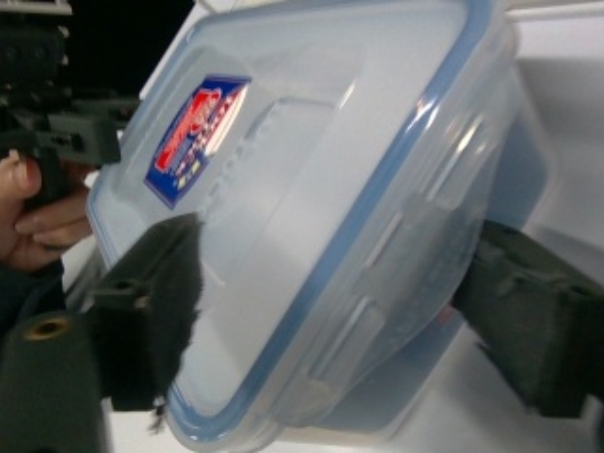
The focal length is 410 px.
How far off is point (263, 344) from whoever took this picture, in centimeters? Roughly 8.8 centimeters from the viewpoint.
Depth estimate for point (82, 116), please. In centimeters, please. That's 20.0 centimeters.
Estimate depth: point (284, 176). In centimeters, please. Maybe 10.6 centimeters.
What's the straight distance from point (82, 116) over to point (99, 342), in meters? Roughly 0.170 meters.
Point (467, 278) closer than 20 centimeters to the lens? Yes
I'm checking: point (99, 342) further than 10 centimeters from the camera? No
